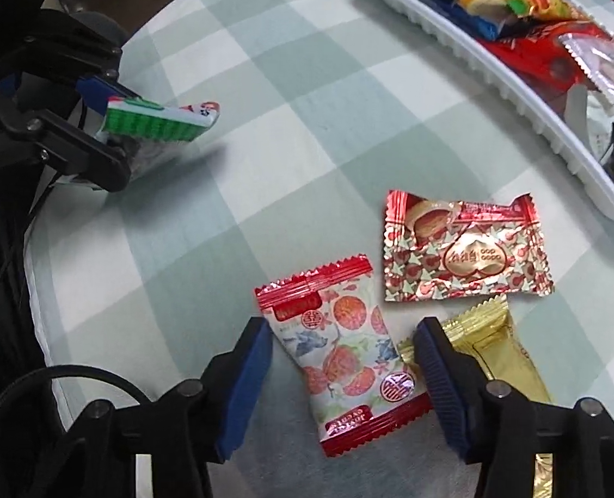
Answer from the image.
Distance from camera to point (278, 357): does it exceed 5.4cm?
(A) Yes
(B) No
A

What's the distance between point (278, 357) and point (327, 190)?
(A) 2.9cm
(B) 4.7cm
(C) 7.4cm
C

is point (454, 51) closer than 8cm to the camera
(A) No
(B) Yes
A

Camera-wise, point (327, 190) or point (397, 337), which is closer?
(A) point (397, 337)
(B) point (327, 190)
A

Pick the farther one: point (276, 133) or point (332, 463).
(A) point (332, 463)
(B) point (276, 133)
B

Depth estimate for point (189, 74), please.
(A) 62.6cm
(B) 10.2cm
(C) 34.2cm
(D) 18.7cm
D

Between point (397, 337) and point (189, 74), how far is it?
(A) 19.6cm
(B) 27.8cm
A

